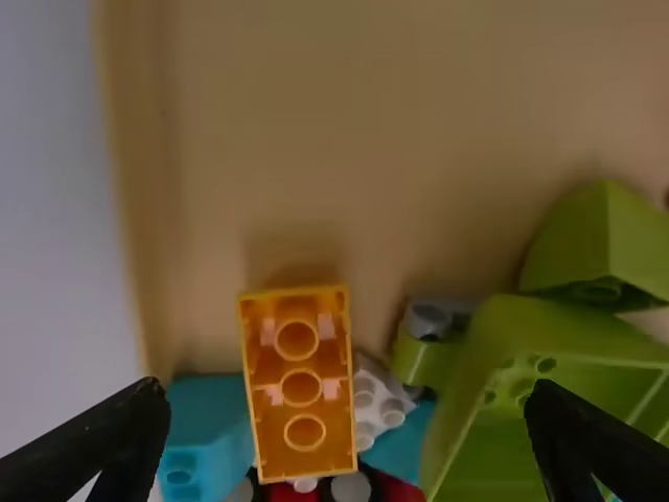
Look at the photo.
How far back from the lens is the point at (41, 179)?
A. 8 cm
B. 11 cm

B.

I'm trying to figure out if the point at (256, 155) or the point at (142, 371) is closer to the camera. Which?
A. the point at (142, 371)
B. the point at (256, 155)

B.

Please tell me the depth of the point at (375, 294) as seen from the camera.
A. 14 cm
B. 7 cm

A.

